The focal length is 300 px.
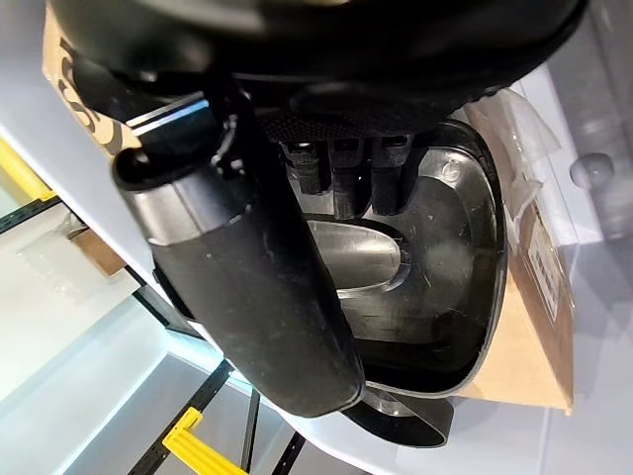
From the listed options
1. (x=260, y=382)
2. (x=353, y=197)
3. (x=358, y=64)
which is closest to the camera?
(x=358, y=64)

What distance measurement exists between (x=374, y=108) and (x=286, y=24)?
0.081 ft

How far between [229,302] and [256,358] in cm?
1.8

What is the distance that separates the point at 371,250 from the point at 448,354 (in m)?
0.072

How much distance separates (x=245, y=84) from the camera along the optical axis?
0.055 metres

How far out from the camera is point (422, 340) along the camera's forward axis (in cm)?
17.7

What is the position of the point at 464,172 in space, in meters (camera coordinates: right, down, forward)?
(0.077, -0.037, 0.154)

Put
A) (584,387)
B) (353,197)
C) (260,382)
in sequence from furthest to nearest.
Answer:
(584,387) > (353,197) > (260,382)

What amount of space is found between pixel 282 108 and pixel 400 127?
0.028 meters

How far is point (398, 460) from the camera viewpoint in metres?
0.298

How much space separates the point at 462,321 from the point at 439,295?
1.8cm

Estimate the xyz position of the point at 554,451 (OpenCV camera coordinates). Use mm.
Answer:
(194, 168, 237)

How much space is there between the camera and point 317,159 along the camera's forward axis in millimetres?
113

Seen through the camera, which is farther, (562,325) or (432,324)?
(562,325)

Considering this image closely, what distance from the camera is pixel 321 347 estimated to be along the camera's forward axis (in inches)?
2.93

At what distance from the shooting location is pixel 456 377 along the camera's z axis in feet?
0.512

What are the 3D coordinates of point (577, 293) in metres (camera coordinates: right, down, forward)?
(0.277, 0.052, 0.313)

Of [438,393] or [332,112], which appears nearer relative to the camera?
[332,112]

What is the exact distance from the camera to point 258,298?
62 millimetres

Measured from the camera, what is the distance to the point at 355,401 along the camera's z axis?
9.0 cm

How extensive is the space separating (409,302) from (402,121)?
0.437 feet

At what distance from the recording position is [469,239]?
160 mm
